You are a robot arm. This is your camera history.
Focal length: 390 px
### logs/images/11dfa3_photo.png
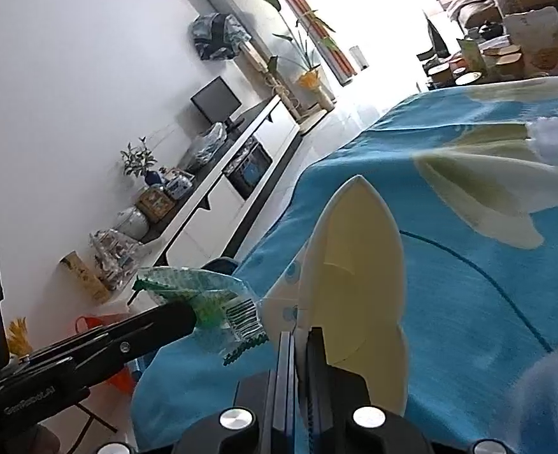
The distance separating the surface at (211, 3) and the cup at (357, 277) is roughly 3.63 m.
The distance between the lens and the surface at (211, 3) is 3.06 m.
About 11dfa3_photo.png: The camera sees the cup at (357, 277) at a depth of 0.12 m.
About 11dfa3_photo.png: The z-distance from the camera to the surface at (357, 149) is 0.38 m.
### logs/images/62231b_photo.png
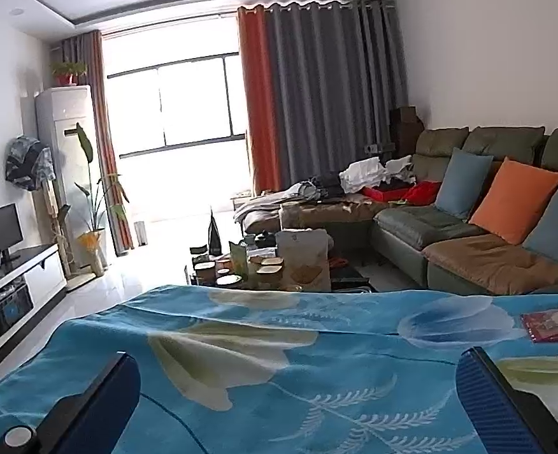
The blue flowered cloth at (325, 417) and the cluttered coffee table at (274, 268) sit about 0.88 m from each other.
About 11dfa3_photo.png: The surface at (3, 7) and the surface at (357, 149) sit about 2.45 m from each other.
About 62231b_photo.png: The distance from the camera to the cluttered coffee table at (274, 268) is 1.12 m.
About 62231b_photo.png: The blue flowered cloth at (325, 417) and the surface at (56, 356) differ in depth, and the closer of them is the blue flowered cloth at (325, 417).
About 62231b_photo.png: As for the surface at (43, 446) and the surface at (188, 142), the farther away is the surface at (188, 142).
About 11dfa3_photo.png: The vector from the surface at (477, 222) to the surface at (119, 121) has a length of 2.28 m.
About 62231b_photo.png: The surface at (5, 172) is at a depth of 2.48 m.
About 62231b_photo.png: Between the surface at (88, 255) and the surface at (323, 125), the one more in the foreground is the surface at (88, 255).
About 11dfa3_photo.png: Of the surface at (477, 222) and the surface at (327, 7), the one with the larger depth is the surface at (327, 7).
